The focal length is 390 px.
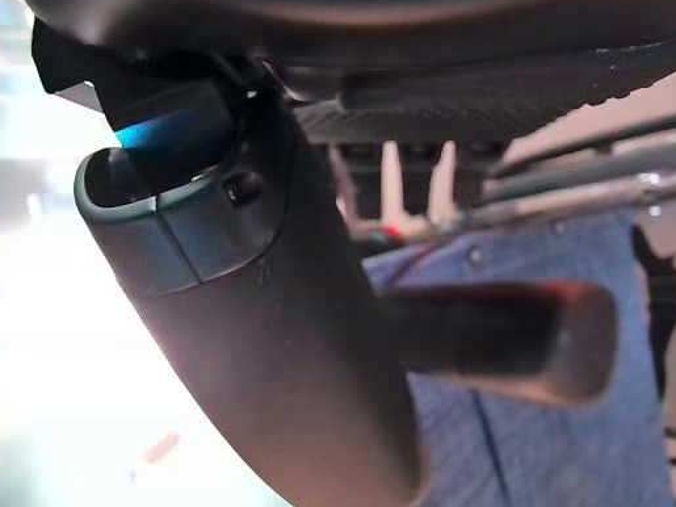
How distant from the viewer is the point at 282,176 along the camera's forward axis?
0.06 m

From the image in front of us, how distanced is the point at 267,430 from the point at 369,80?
0.197ft

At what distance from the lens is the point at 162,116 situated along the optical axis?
0.182ft

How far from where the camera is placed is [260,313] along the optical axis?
0.06 metres

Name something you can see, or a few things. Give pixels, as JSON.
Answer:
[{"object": "grip", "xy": [499, 336]}]

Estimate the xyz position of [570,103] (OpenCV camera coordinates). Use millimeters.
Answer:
(37, -24, 62)

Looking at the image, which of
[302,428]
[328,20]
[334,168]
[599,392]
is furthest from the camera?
[334,168]

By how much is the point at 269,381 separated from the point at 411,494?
3.9cm

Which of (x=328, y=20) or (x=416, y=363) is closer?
(x=328, y=20)

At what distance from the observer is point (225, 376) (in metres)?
0.07

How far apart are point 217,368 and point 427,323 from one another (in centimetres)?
6.6

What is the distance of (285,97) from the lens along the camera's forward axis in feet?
0.22

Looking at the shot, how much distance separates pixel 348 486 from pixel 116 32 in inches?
3.15

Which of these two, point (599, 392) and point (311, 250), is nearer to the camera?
point (311, 250)

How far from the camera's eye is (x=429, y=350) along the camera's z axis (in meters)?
0.11

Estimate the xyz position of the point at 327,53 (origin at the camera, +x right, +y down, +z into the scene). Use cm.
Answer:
(-0.1, -2.5, 5.0)

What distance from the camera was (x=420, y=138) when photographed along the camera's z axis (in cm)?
10.0

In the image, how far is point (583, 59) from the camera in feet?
0.17
